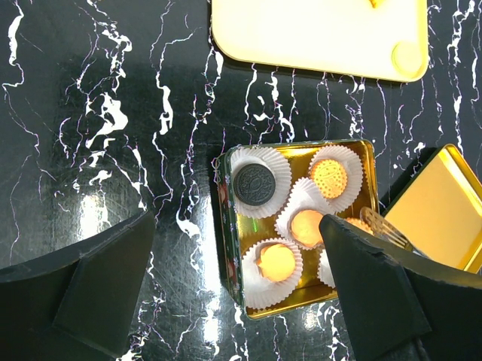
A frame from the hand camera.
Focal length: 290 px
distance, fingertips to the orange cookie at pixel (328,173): 229 mm
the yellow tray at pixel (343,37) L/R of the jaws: right
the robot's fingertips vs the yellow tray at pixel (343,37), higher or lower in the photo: lower
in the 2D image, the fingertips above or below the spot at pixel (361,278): above
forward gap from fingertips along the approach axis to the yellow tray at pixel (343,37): 309 mm
